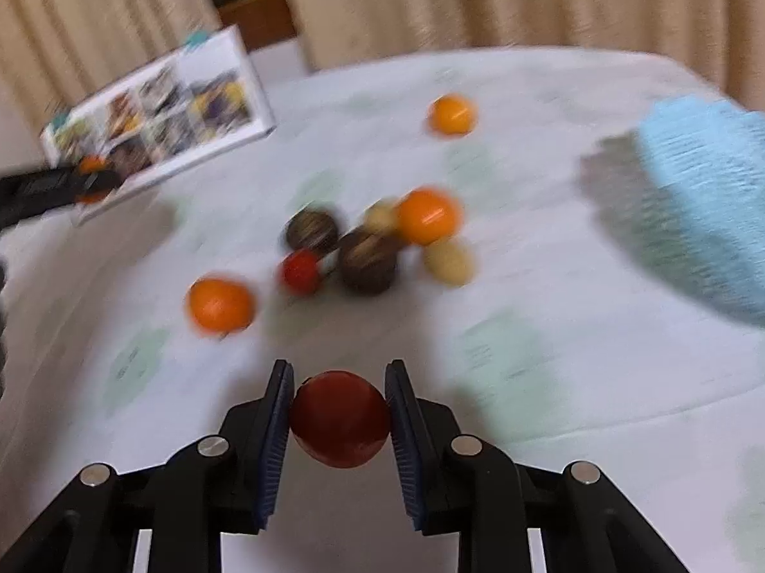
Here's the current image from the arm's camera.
In image terms, the vertical direction the dark fruit at (366, 263) must move to reach the tomato at (338, 414) is down.
the depth move for the dark fruit at (366, 263) to reach the tomato at (338, 414), relative to the camera, is closer
